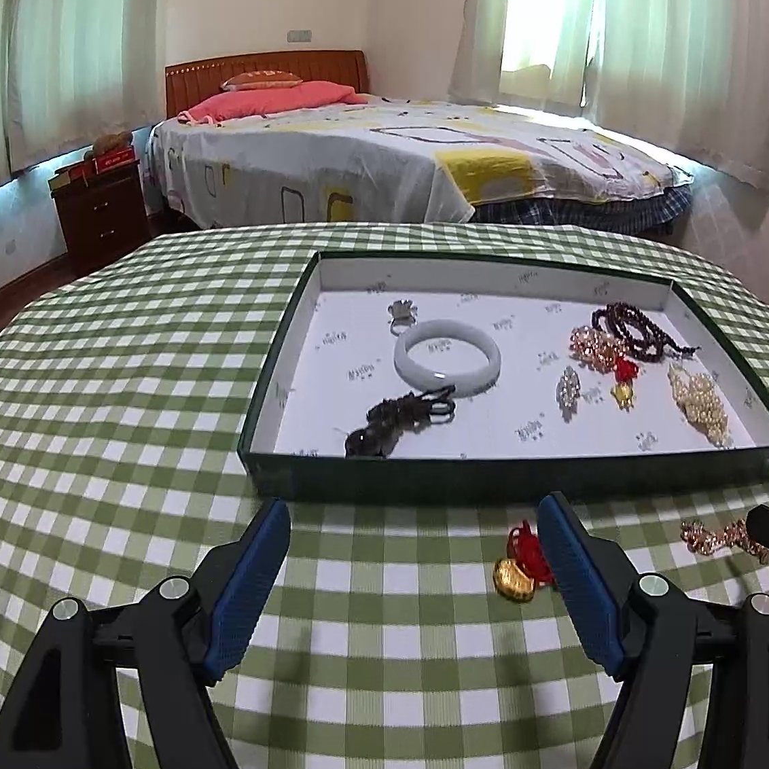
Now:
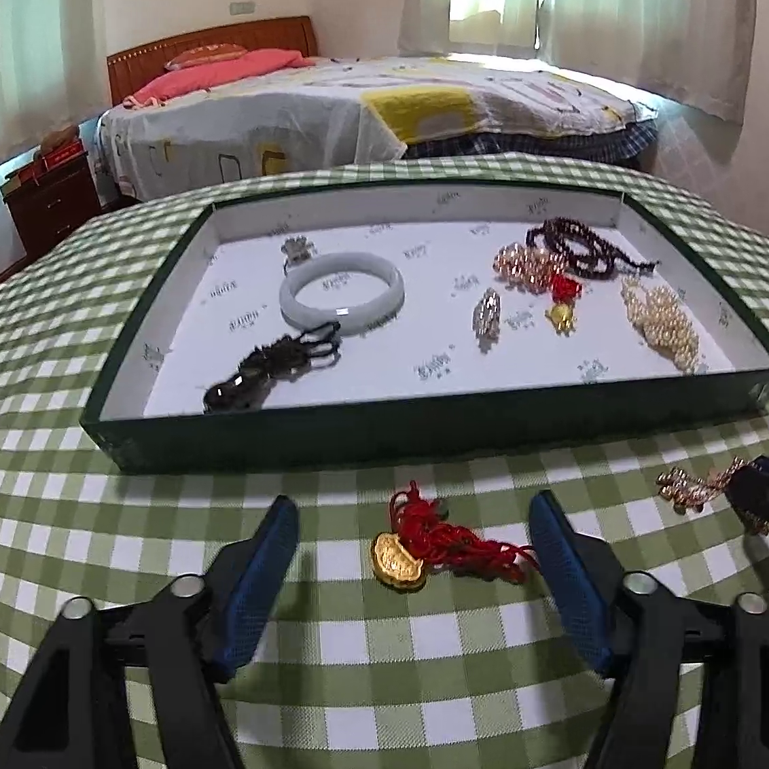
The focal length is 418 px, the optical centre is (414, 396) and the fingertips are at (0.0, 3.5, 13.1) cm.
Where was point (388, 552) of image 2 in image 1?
[508, 572]
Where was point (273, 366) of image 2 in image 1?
[400, 418]
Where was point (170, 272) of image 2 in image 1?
[292, 317]
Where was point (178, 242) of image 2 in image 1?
[289, 286]
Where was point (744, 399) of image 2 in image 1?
[760, 467]
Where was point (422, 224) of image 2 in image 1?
[504, 297]
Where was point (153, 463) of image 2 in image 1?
[296, 493]
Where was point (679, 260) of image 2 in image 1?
[715, 346]
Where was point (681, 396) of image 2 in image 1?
[712, 465]
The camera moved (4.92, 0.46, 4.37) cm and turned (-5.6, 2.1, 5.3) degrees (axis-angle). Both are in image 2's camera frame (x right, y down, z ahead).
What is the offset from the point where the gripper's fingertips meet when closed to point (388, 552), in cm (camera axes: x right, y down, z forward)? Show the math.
Match in image 1: (508, 572)
Lens distortion: too large to triangulate
Estimated depth ≈ 12.9 cm
Right of the camera ≈ -0.9 cm
Down from the camera ≈ 5.1 cm
From the fingertips = (right, down, depth) - fingertips = (-0.9, 5.1, 12.9) - (0.0, 3.5, 13.1) = (-0.9, 1.6, -0.2) cm
Between the fingers? maybe
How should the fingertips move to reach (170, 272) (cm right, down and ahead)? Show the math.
Match in image 1: (292, 317)
Lens distortion: too large to triangulate
Estimated depth ≈ 20.7 cm
Right of the camera ≈ -14.4 cm
Down from the camera ≈ -7.3 cm
From the fingertips = (right, down, depth) - fingertips = (-14.4, -7.3, 20.7) - (0.0, 3.5, 13.1) = (-14.4, -10.8, 7.6) cm
Between the fingers? no
